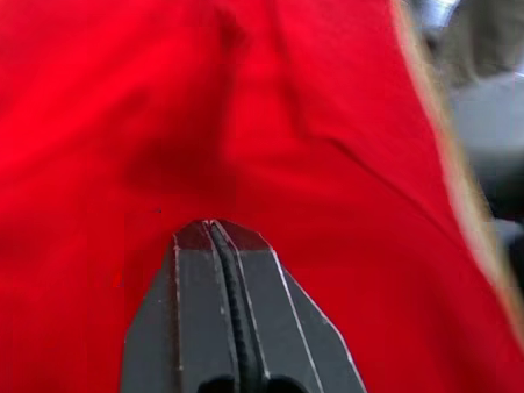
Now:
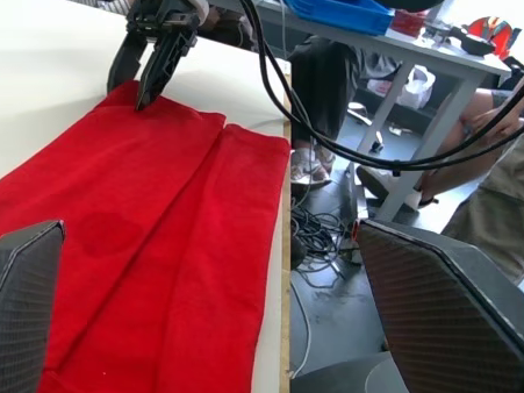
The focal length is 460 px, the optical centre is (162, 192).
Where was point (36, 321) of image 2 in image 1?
on the gripper
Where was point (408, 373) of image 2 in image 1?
on the gripper
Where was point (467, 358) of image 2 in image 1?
on the gripper
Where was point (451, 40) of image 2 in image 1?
out of view
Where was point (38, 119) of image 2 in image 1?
out of view
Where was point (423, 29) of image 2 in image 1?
out of view
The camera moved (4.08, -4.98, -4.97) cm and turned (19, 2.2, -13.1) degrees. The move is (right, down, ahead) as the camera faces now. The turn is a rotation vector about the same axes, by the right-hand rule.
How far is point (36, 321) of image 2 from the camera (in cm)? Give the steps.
Same point in image 1: it moves with the camera, so can't triangulate
Depth by eye ≈ 8.3 cm
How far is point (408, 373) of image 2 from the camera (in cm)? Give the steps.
Same point in image 1: it moves with the camera, so can't triangulate
Depth by eye ≈ 8.4 cm
